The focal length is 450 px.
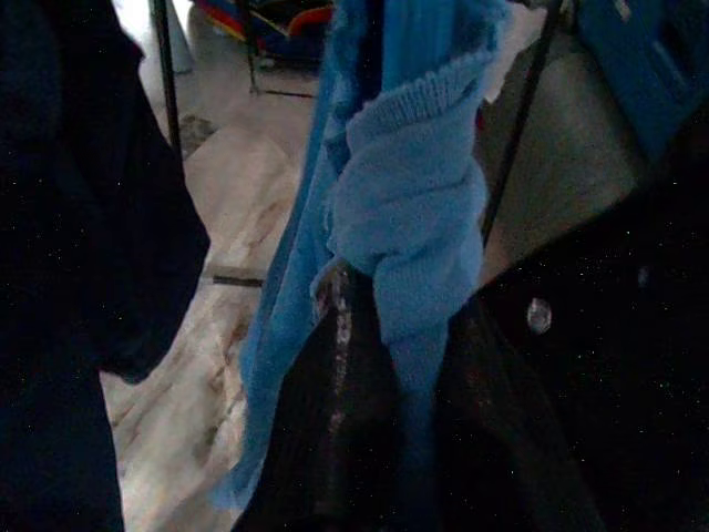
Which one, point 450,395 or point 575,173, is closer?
point 450,395

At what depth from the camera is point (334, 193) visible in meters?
0.08

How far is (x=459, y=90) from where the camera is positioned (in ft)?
0.21

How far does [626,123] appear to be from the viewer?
598 millimetres

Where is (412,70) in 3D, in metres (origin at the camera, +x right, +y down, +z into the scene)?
(0.009, -0.029, 0.067)

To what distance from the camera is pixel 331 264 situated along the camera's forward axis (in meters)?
0.08

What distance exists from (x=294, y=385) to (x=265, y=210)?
0.97m

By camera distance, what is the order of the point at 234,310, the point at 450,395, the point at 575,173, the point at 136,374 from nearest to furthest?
the point at 450,395, the point at 136,374, the point at 575,173, the point at 234,310

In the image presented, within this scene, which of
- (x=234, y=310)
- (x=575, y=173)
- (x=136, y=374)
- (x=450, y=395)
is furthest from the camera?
(x=234, y=310)

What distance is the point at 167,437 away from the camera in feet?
2.41

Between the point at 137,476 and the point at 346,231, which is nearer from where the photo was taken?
the point at 346,231

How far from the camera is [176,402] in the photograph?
0.77 meters

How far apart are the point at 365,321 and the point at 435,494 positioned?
0.03 metres

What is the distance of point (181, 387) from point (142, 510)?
7.52 inches

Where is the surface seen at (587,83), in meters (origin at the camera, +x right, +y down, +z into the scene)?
(0.341, -0.260, 0.648)

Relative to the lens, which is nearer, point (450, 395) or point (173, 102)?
point (450, 395)

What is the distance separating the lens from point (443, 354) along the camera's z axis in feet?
0.21

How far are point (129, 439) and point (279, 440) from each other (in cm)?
80.4

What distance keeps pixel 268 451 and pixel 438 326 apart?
29 mm

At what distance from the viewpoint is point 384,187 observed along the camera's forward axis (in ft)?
0.22

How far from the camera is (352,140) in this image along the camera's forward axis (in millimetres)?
71

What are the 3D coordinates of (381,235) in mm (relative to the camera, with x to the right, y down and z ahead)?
(4, -4, 68)
